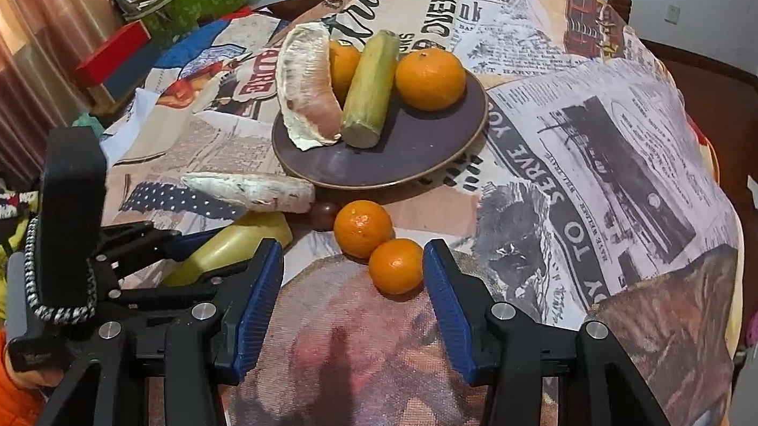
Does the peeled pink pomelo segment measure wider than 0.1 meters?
No.

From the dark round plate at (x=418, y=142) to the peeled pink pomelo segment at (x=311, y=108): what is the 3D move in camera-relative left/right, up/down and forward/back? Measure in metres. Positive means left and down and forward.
(0.090, -0.031, 0.016)

